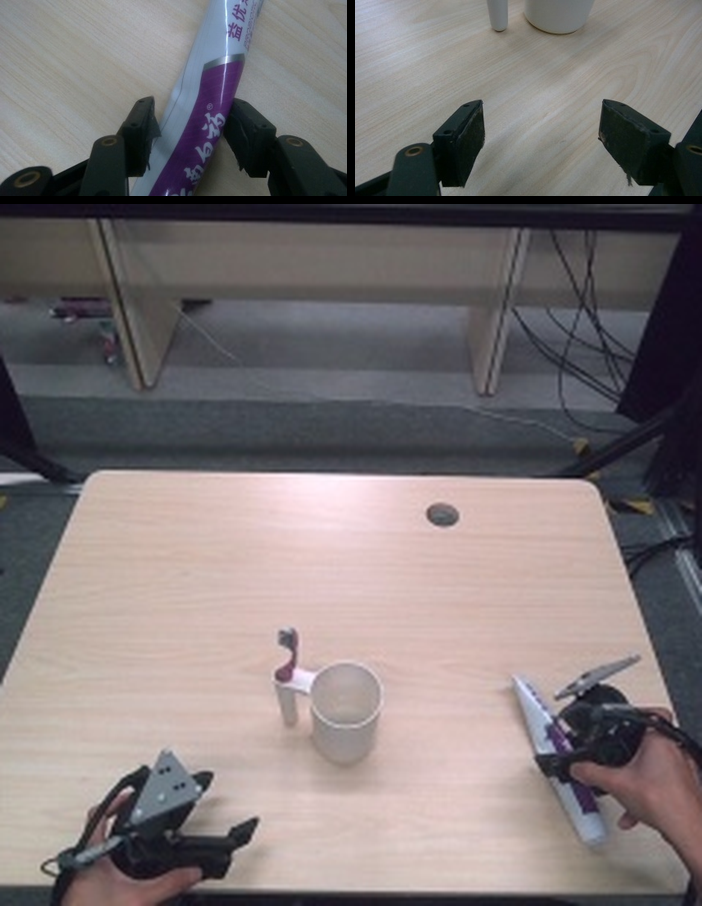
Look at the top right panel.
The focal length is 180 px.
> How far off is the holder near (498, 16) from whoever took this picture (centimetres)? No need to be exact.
16 cm
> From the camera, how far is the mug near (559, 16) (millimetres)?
169 mm
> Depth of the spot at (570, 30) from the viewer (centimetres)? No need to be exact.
18 cm
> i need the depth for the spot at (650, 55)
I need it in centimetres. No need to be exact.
18 cm
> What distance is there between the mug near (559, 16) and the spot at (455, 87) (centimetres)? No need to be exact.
11 cm
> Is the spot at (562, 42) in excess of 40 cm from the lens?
No
